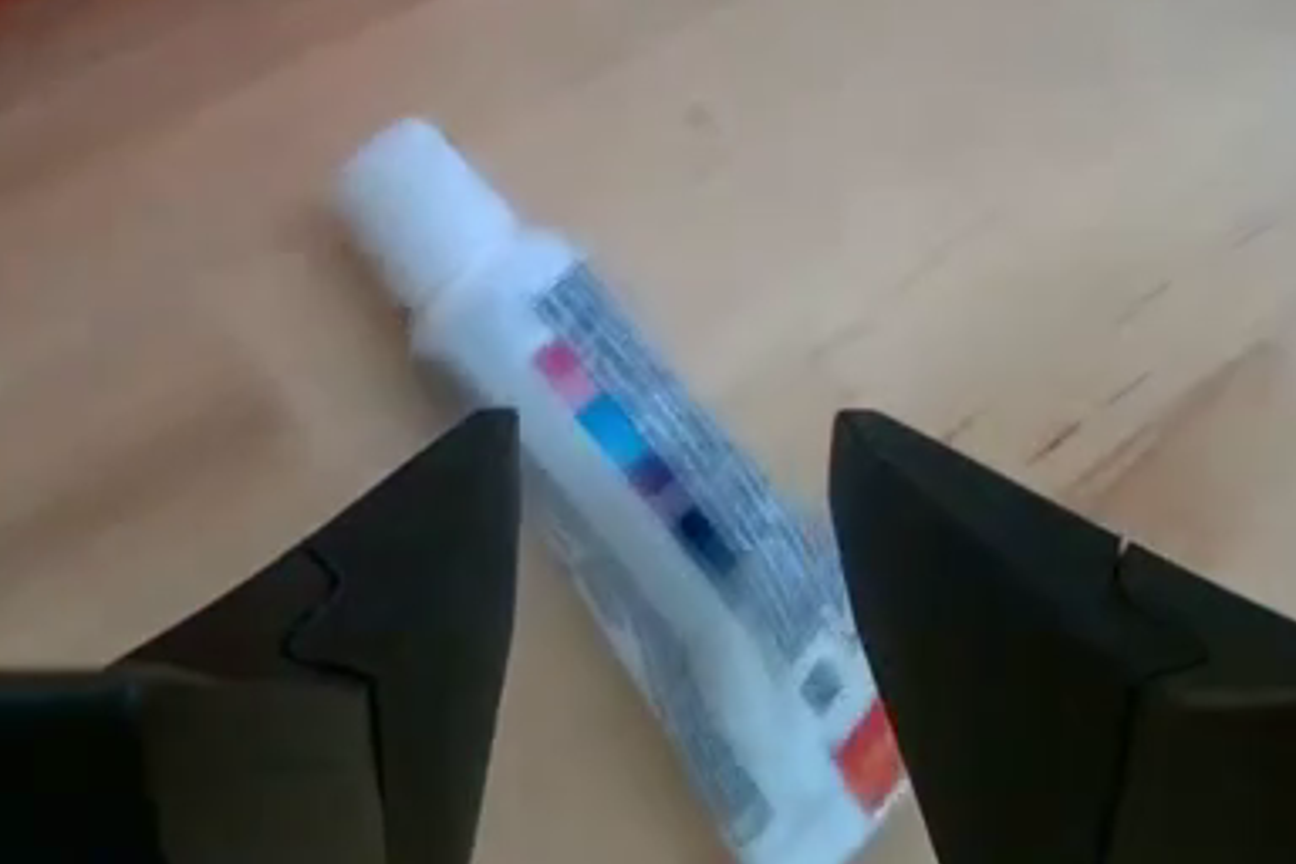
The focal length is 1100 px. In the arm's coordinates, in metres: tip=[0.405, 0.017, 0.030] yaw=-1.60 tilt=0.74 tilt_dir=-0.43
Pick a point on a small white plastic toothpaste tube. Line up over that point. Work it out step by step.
Small white plastic toothpaste tube: at (622, 528)
Spot straight below the gripper: (633, 485)
Gap right in the image ≈ -0.001 m
Gap up in the image ≈ -0.004 m
Image right, in the arm's axes = (cos(yaw), sin(yaw)) = (cos(-1.60), sin(-1.60)) = (-0.029, -1.000)
Image up, in the arm's axes = (-sin(yaw), cos(yaw)) = (1.000, -0.029)
Move = gap right × image right + gap up × image up = -0.001 × (-0.029, -1.000) + (-0.004) × (1.000, -0.029) = (-0.004, 0.001) m
New position = tip + move = (0.405, 0.017) + (-0.004, 0.001) = (0.401, 0.018) m
Length of the move = √((-0.004)² + 0.001²) = 0.004 m
Lined up already (within 0.02 m)? 0.004 < 0.02, so yes
